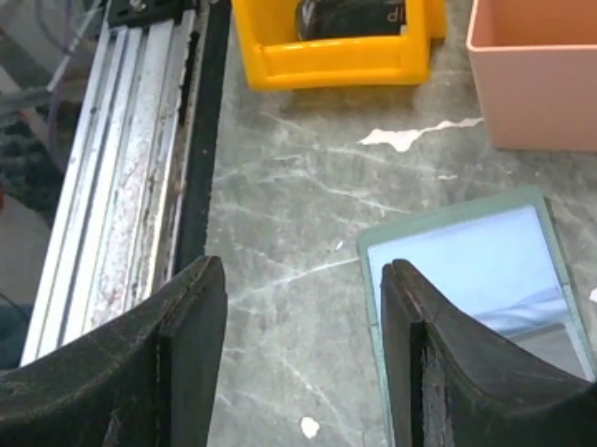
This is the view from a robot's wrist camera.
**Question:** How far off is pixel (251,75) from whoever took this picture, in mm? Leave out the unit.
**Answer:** 422

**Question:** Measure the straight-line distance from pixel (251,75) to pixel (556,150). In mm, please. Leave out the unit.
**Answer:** 194

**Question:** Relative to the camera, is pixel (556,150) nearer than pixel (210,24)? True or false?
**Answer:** True.

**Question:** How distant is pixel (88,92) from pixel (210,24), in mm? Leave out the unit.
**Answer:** 111

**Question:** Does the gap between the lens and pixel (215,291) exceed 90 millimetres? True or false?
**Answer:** True.

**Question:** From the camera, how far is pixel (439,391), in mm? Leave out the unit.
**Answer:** 89

